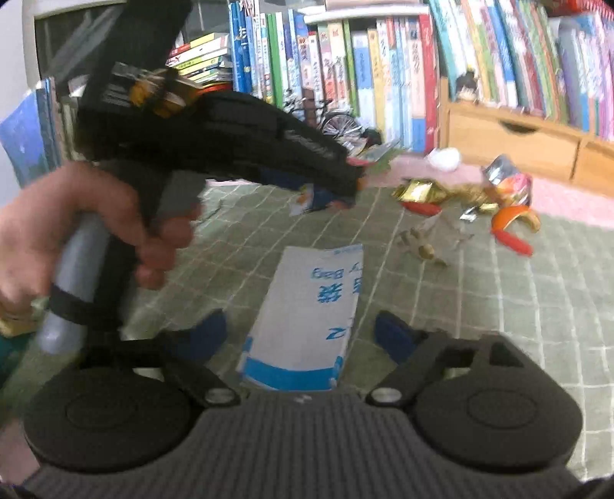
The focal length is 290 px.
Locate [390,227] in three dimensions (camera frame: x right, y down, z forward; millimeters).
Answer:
(75, -15, 240)

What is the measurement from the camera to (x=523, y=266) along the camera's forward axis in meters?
0.17

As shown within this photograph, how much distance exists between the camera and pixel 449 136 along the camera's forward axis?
36.7 centimetres

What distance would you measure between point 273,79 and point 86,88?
0.43 meters

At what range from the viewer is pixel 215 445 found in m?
0.04

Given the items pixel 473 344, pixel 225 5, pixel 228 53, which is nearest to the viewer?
pixel 473 344

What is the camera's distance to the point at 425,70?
34.1 centimetres

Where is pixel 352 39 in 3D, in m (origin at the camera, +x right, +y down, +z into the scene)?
(0.078, -0.336, 0.374)

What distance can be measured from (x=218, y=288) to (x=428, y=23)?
42.5 centimetres

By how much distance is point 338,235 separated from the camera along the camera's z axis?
0.24 metres

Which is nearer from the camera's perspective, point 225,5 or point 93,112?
point 93,112

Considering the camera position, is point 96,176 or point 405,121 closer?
point 96,176

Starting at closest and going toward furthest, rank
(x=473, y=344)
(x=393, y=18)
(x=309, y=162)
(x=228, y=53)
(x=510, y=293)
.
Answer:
(x=473, y=344) < (x=309, y=162) < (x=510, y=293) < (x=393, y=18) < (x=228, y=53)

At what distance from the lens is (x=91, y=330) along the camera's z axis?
10.8 centimetres

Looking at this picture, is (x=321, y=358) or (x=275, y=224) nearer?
(x=321, y=358)

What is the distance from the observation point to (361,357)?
142mm

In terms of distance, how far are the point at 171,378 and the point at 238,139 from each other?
0.09 meters

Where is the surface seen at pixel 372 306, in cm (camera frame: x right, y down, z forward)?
(4.2, 3.8, 17.1)

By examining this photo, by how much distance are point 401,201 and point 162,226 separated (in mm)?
224

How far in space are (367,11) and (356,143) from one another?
0.726ft

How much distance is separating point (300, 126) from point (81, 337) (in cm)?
15.0

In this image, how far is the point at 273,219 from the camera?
0.27 meters

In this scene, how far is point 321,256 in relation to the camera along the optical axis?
0.711ft
